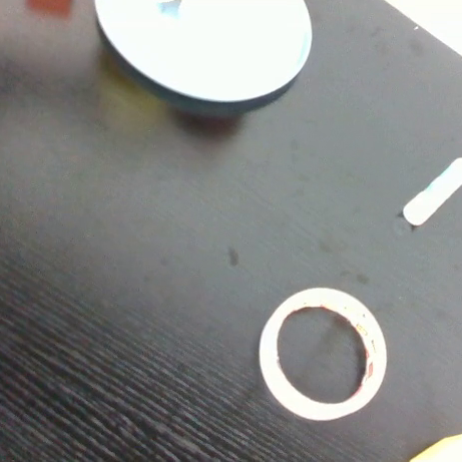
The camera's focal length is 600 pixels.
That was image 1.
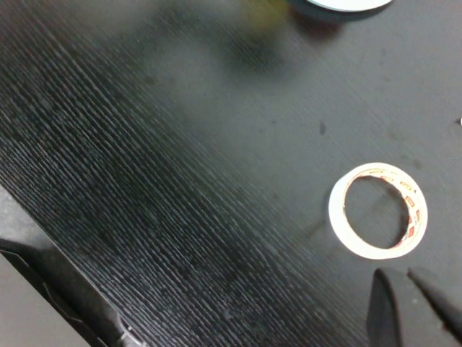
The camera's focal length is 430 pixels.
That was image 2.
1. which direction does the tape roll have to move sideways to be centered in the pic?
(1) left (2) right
1
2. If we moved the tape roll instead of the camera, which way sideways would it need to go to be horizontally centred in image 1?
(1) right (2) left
2
